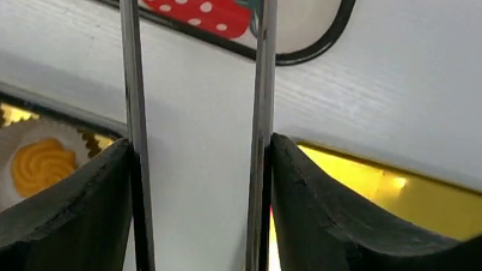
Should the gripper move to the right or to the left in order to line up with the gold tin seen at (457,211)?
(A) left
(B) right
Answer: (B)
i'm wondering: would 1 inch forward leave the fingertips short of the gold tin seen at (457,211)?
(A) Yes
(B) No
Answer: (A)
